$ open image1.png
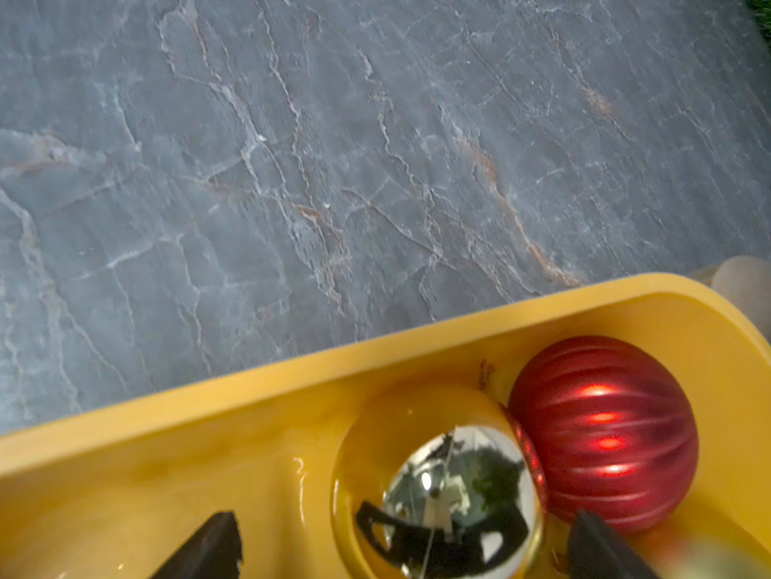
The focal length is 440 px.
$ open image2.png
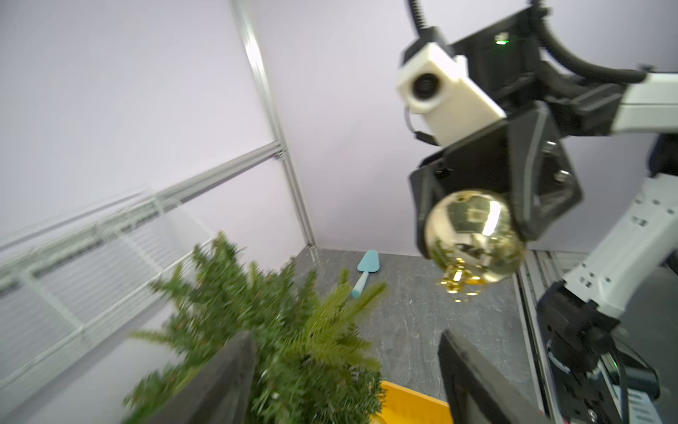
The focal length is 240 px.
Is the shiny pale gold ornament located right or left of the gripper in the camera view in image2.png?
right
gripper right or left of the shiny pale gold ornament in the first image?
left
